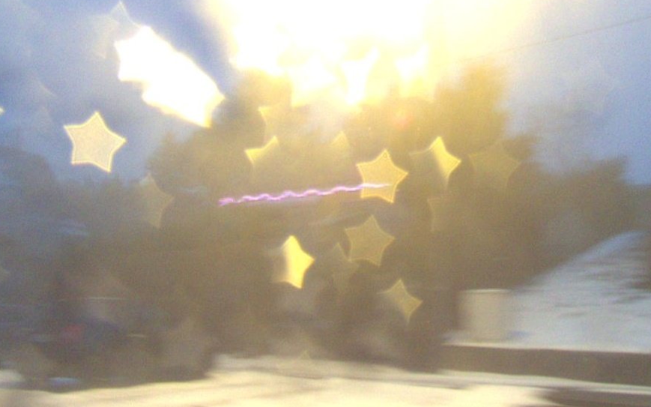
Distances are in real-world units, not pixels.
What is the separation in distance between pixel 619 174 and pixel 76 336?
18.6m

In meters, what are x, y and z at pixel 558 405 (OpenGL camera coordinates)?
(3.26, -2.74, -10.14)

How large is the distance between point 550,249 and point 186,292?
8.95 metres

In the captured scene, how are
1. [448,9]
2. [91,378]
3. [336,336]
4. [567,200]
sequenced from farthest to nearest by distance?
1. [567,200]
2. [336,336]
3. [91,378]
4. [448,9]

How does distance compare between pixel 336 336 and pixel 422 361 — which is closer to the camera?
pixel 422 361

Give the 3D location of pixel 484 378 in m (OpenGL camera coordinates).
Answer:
(2.69, -2.86, -12.35)

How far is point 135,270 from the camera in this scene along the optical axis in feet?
60.7

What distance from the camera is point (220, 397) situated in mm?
10854

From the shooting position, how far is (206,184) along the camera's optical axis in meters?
52.9

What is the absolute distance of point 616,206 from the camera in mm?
24507

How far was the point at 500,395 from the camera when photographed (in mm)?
10360

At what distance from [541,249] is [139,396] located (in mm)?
11551

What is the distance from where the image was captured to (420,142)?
18626 millimetres

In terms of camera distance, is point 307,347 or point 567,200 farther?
point 567,200

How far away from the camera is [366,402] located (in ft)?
33.8

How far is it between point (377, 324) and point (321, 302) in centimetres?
123

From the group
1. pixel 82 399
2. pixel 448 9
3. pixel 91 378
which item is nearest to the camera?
pixel 448 9

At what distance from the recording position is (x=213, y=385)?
43.3 feet

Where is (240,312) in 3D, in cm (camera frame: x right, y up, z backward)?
(-180, -230, -1599)

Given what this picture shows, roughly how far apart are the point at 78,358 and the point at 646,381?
8679 mm

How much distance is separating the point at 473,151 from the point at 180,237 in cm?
805

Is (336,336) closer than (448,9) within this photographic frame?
No

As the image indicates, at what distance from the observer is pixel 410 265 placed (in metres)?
13.7
